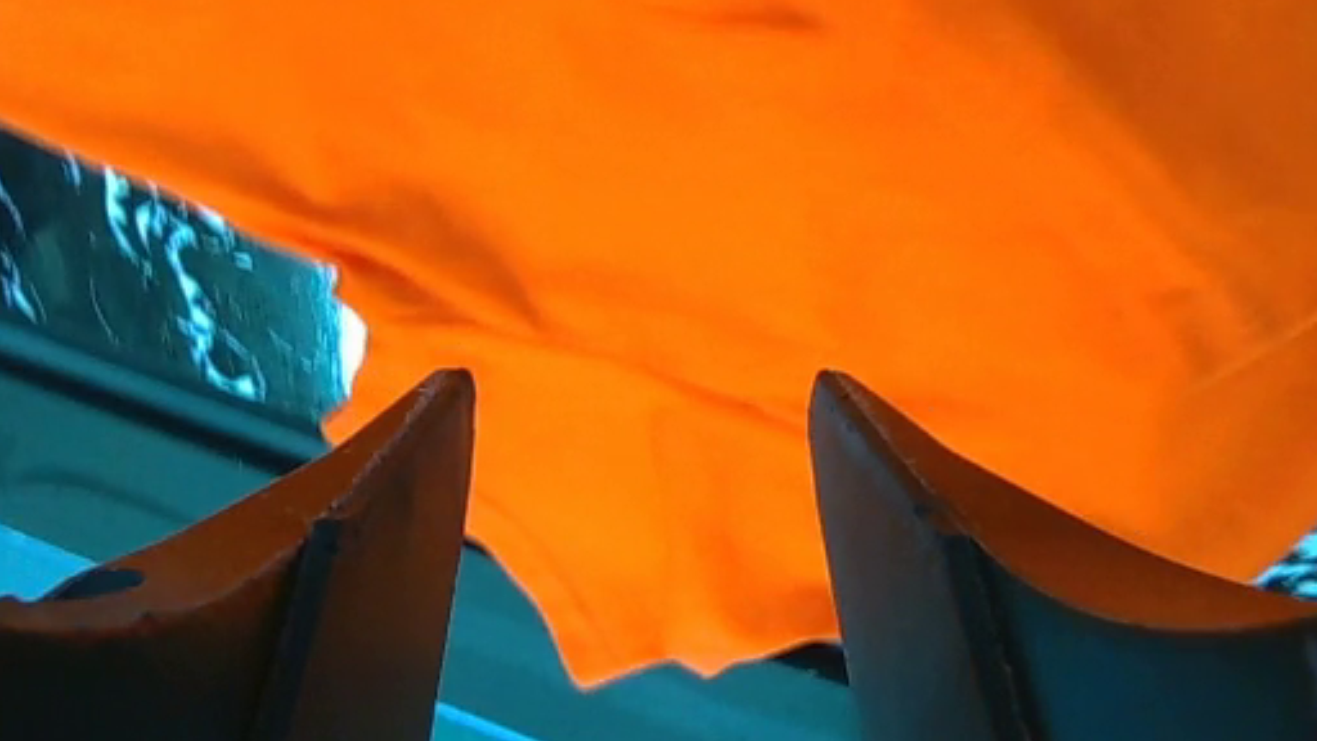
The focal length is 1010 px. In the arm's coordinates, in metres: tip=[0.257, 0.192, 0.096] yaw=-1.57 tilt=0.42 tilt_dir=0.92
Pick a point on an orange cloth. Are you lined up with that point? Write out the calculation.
Orange cloth: pixel (711, 16)
Where the gripper would land: (773, 130)
Offset right in the image ≈ -0.013 m
Offset up in the image ≈ 0.024 m
Image right, in the arm's axes = (cos(yaw), sin(yaw)) = (cos(-1.57), sin(-1.57)) = (0.001, -1.000)
Image up, in the arm's axes = (-sin(yaw), cos(yaw)) = (1.000, 0.001)
Move = offset right · image right + offset up · image up = -0.013 · (0.001, -1.000) + 0.024 · (1.000, 0.001) = (0.024, 0.013) m
New position = tip + move = (0.257, 0.192) + (0.024, 0.013) = (0.281, 0.205) m
Length of the move = √(0.024² + 0.013²) = 0.027 m
Lined up (within 0.02 m)? 0.027 ≥ 0.02, so no
